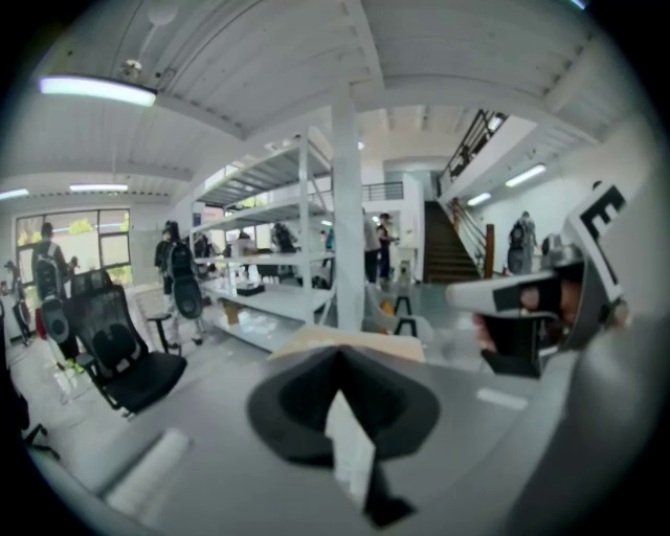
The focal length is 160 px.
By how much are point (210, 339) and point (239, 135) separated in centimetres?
274.1

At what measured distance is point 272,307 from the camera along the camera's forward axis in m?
1.257

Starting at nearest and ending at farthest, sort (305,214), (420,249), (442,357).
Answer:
(305,214), (442,357), (420,249)

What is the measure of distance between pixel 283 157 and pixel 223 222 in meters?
0.865

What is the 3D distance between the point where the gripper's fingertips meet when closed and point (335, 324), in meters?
1.710

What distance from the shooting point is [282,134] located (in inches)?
63.36

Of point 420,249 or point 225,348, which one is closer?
point 225,348

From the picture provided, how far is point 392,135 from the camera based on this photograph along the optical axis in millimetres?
5553

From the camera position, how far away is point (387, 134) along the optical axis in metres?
5.592

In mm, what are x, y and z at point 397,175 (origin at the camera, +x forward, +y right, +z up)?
(6602, 2838, 4401)

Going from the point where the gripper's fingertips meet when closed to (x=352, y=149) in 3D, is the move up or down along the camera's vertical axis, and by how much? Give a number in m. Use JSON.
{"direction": "up", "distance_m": 1.156}

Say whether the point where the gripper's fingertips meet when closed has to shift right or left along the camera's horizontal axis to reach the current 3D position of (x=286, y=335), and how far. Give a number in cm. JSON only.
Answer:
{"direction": "left", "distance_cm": 56.8}

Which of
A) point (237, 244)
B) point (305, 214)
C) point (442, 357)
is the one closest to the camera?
point (305, 214)

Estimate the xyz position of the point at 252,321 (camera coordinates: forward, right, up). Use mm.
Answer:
(1852, -1104, -708)

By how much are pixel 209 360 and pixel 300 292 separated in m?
1.242

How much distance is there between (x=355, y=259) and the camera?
1.399 meters

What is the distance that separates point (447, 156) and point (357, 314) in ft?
25.209

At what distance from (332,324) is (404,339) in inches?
45.04

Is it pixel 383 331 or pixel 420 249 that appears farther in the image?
pixel 420 249

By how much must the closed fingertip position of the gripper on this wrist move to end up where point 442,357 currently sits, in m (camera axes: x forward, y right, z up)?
(1.155, 1.027, -0.836)

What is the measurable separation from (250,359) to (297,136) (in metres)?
2.065

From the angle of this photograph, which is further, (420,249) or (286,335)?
(420,249)

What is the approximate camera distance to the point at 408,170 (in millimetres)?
6643

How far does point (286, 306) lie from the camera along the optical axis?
1280mm

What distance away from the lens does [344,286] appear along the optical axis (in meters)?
1.436

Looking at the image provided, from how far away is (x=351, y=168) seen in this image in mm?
1289

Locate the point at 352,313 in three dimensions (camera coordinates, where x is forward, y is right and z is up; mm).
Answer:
(1452, 140, -435)
